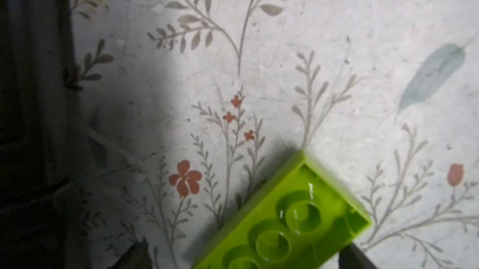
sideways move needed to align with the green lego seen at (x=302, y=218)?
Probably 2.2 cm right.
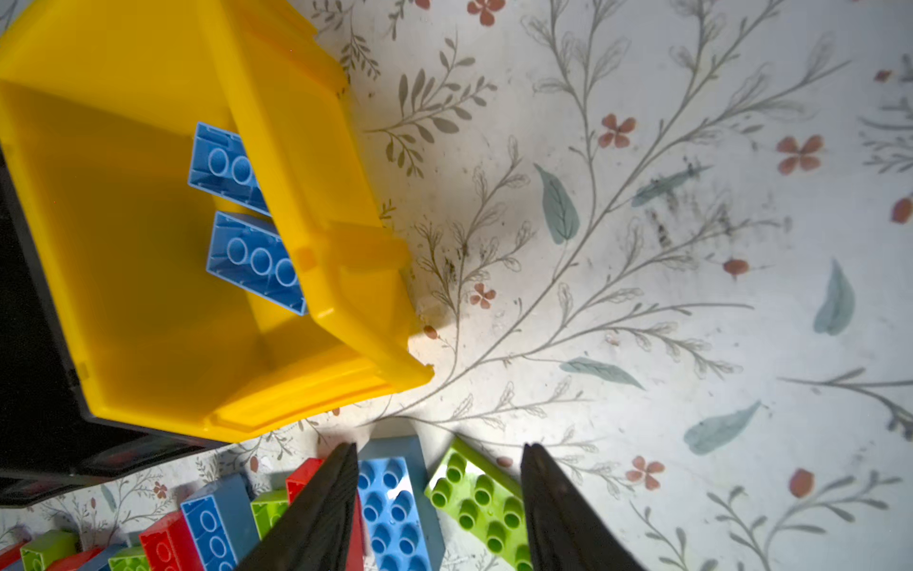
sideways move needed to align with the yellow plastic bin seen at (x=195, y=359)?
Probably 12.9 cm left.
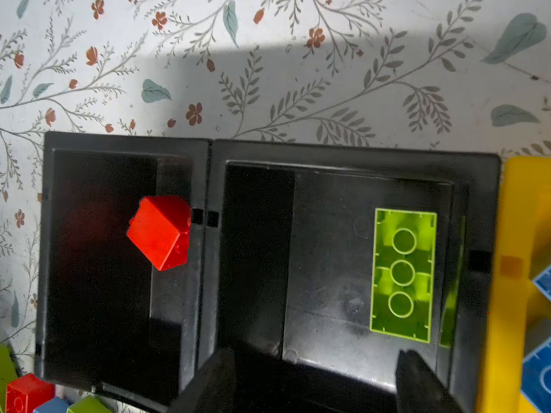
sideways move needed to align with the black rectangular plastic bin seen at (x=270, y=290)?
Probably 3.1 cm left.
